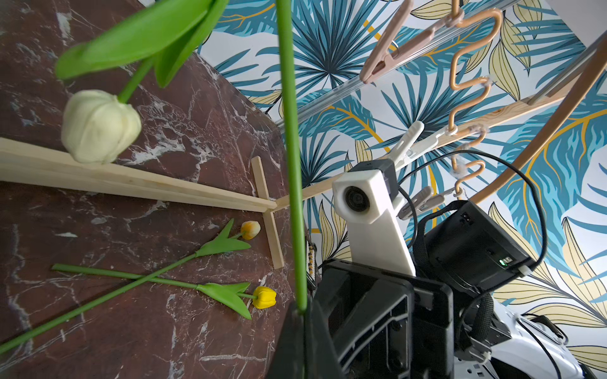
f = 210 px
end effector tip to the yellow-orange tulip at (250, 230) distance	13.6 in
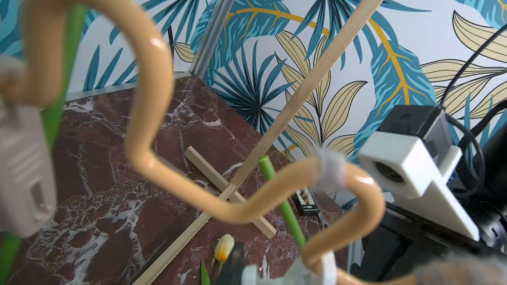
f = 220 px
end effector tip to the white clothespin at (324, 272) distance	1.1 in
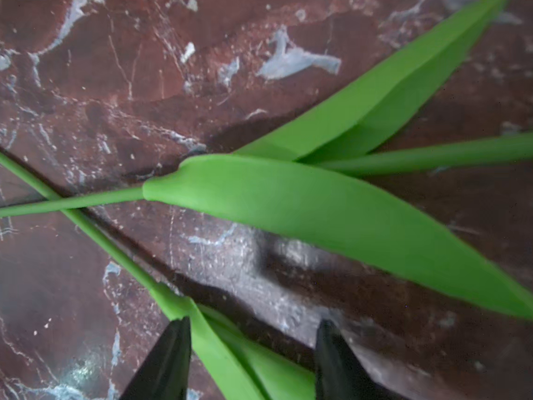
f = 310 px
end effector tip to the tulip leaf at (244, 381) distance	1.0 in
